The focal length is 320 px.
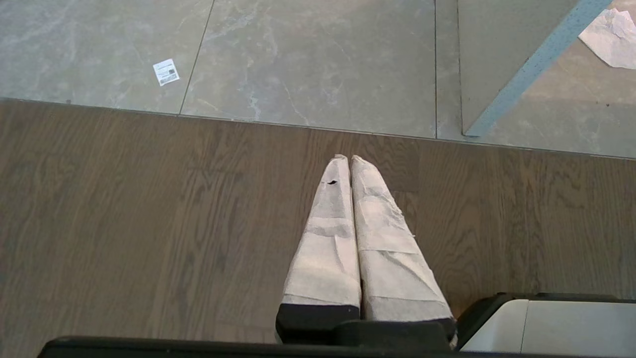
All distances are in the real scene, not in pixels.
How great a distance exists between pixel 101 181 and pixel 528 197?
0.97m

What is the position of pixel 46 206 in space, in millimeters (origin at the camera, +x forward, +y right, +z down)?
(720, -608, 52)

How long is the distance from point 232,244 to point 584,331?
591mm

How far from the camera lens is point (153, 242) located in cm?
69.0

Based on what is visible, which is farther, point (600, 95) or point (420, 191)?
point (600, 95)

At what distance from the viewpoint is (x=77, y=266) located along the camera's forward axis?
67.7cm

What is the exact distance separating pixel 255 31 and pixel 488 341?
2.863ft

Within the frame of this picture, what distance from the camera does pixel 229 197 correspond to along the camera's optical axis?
723mm

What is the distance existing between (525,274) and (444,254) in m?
0.17

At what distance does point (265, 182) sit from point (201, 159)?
6.35 inches

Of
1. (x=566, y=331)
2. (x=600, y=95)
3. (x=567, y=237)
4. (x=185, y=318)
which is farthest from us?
(x=600, y=95)

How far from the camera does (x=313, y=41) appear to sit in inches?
34.21

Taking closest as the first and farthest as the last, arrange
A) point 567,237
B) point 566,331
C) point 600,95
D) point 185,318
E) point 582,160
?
point 566,331, point 185,318, point 567,237, point 582,160, point 600,95

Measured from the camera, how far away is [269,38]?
2.865 ft

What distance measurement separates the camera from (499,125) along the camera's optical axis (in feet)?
2.54

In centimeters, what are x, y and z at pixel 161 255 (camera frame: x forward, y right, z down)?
(68.2, -33.2, 15.3)

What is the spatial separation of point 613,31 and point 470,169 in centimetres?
59.8

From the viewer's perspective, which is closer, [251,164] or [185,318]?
[185,318]

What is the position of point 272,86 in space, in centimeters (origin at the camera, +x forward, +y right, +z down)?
(82.1, -11.6, -24.6)

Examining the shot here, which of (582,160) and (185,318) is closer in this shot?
(185,318)

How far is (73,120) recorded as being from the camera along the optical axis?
79.2cm

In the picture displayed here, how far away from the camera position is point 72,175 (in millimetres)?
744

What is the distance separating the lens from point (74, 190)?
73.2 centimetres
